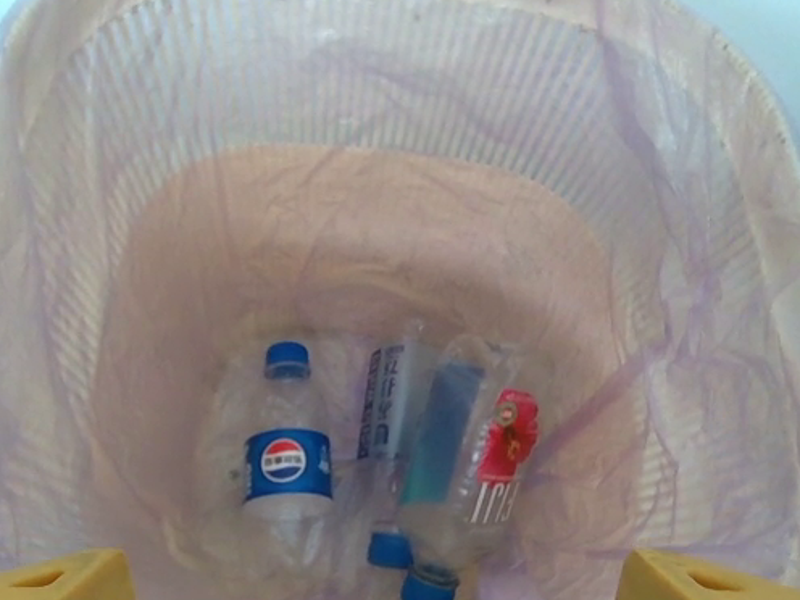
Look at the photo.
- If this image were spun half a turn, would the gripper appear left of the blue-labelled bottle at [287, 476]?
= yes
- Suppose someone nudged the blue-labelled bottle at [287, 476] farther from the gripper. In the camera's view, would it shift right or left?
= left
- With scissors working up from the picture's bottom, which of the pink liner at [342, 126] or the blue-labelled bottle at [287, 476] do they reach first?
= the blue-labelled bottle
